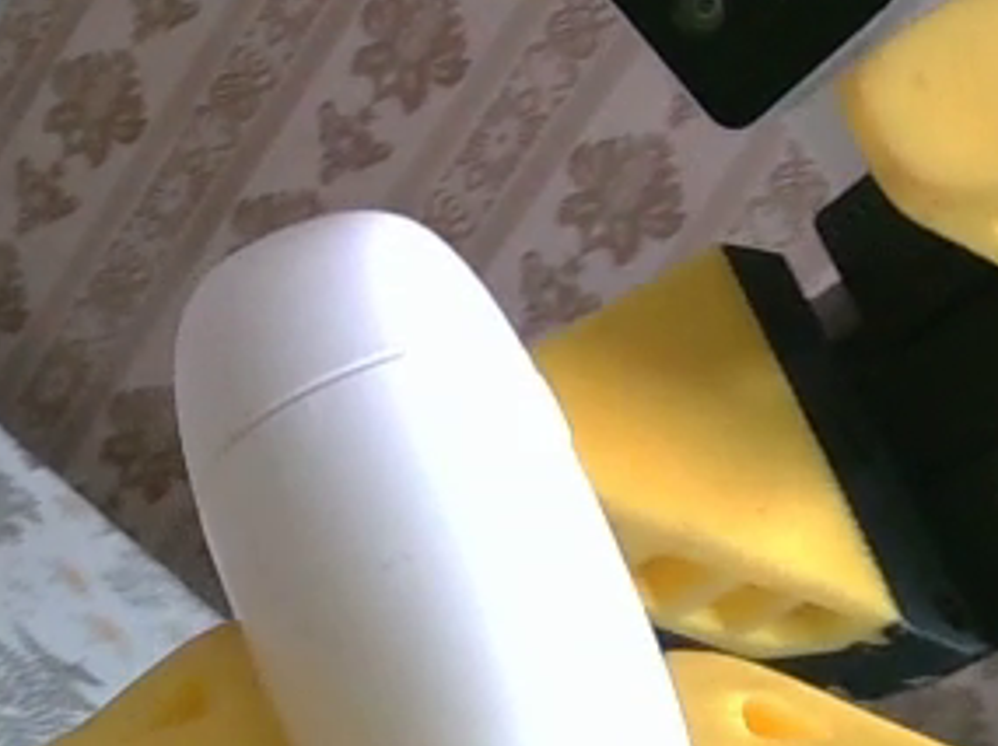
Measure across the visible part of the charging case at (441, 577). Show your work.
Real span ≈ 1.9 cm
Endpoints: (254, 657), (599, 511)
Span in pixels = √((599 − 254)² + (657 − 511)²) = 375 px
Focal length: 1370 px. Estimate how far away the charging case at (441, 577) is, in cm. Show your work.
Depth = focal length × real span / span in pixels = 1370 × 1.9 / 375 = 6.9 cm
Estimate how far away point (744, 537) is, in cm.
16.0
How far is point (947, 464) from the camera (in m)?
0.191
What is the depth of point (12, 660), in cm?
57.5
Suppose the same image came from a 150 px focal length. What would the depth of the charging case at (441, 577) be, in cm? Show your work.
Depth = focal length × real span / span in pixels = 150 × 1.9 / 375 = 0.8 cm
